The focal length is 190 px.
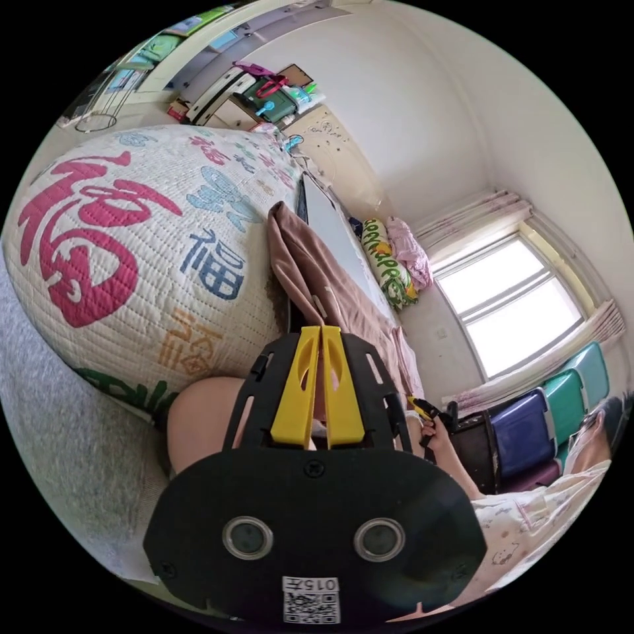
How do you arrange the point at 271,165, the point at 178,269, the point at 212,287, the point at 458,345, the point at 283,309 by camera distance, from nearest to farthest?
the point at 178,269
the point at 212,287
the point at 283,309
the point at 271,165
the point at 458,345

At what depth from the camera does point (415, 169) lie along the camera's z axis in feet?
7.31

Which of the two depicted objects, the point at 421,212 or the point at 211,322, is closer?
the point at 211,322

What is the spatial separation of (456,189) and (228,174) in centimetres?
408.4

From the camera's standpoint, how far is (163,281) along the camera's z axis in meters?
0.17

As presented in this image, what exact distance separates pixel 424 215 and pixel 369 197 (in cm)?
122.4

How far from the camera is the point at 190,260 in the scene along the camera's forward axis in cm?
21.2

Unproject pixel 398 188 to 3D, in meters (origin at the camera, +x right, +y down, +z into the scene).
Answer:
(1.390, -2.329, 2.538)

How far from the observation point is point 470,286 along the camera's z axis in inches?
93.04

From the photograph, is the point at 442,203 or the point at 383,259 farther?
the point at 442,203

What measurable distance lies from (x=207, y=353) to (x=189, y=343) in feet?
0.10

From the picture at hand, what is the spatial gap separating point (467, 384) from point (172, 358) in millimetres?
2479

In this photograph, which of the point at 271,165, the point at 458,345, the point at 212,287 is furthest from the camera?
the point at 458,345

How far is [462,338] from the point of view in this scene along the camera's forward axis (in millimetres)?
1925

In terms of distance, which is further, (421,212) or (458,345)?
(421,212)

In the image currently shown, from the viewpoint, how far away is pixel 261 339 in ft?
0.92

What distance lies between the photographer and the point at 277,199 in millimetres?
587

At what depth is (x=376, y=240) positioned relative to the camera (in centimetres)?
238.6

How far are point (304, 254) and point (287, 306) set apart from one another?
6.61 inches

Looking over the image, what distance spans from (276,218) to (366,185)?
299.6 cm

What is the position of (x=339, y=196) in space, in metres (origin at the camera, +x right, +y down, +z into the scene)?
(0.340, -2.085, 2.636)

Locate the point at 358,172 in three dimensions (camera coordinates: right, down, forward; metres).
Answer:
(0.633, -2.387, 2.336)

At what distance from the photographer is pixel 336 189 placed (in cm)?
253.2
